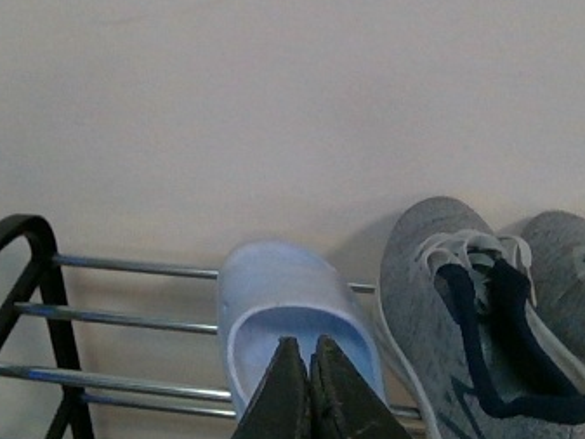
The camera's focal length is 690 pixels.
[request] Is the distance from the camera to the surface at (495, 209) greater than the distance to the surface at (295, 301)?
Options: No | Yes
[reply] Yes
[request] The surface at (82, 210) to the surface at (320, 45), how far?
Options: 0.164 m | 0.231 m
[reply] 0.231 m
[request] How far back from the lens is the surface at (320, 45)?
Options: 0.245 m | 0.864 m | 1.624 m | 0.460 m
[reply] 0.460 m
